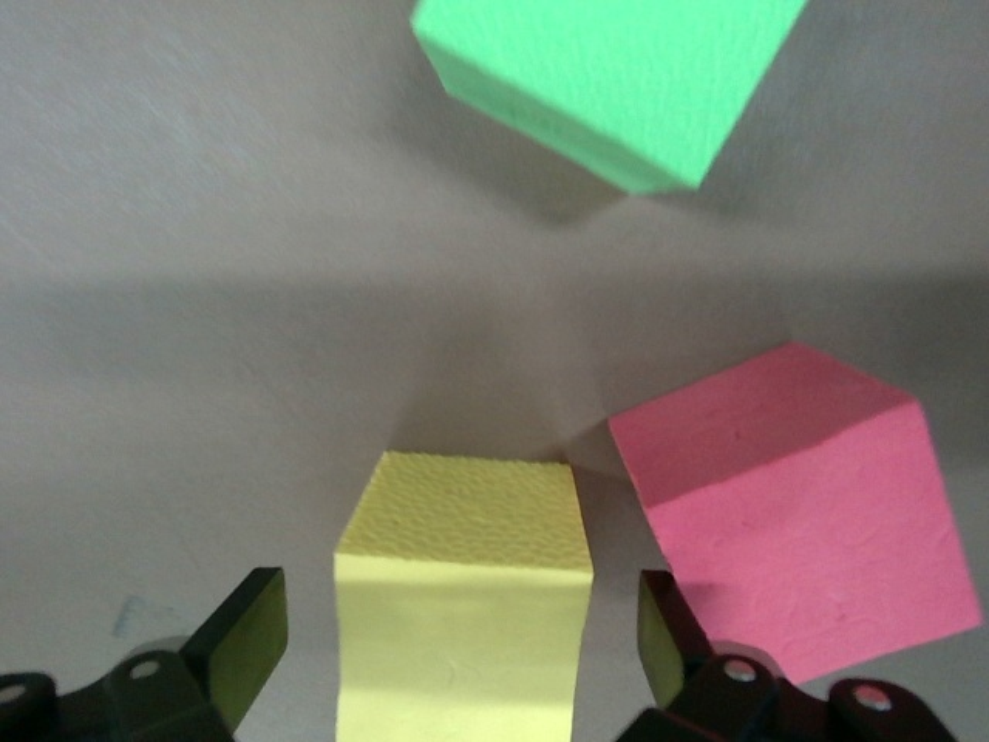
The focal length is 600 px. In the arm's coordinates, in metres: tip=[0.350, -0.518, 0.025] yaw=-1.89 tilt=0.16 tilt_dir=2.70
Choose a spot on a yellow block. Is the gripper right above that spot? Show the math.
Yellow block: pixel (461, 571)
Spot straight below the gripper: (461, 604)
Offset right in the picture ~ 0.003 m
Offset up in the picture ~ 0.026 m
Picture right, in the arm's axes = (cos(yaw), sin(yaw)) = (cos(-1.89), sin(-1.89)) = (-0.314, -0.949)
Picture up, in the arm's axes = (-sin(yaw), cos(yaw)) = (0.949, -0.314)
Move = offset right * picture right + offset up * picture up = 0.003 * (-0.314, -0.949) + 0.026 * (0.949, -0.314) = (0.024, -0.011) m
Target = tip + move = (0.350, -0.518) + (0.024, -0.011) = (0.374, -0.529) m
Length of the move = sqrt(0.024**2 + (-0.011)**2) = 0.026 m
Lined up (within 0.02 m)? 0.026 >= 0.02, so no
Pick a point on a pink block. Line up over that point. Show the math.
Pink block: pixel (784, 472)
Spot straight below the gripper: (461, 604)
Offset right in the picture ~ 0.071 m
Offset up in the picture ~ 0.049 m
Picture right, in the arm's axes = (cos(yaw), sin(yaw)) = (cos(-1.89), sin(-1.89)) = (-0.314, -0.949)
Picture up, in the arm's axes = (-sin(yaw), cos(yaw)) = (0.949, -0.314)
Move = offset right * picture right + offset up * picture up = 0.071 * (-0.314, -0.949) + 0.049 * (0.949, -0.314) = (0.024, -0.083) m
Target = tip + move = (0.350, -0.518) + (0.024, -0.083) = (0.374, -0.601) m
Length of the move = sqrt(0.024**2 + (-0.083)**2) = 0.086 m
Lined up to begin with (within 0.02 m)? 0.086 >= 0.02, so no
